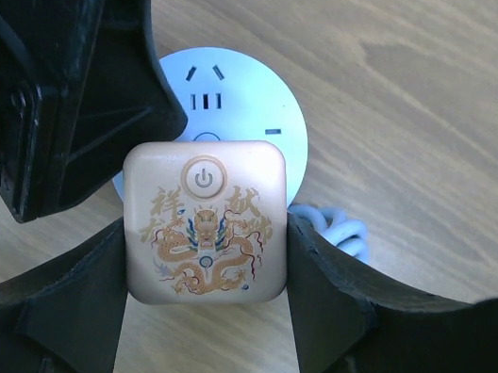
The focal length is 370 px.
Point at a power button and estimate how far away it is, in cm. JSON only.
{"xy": [204, 176], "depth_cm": 12.4}
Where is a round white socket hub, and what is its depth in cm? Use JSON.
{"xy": [233, 98], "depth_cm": 17.8}
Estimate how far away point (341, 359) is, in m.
0.077
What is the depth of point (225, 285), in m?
0.123
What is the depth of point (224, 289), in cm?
12.3
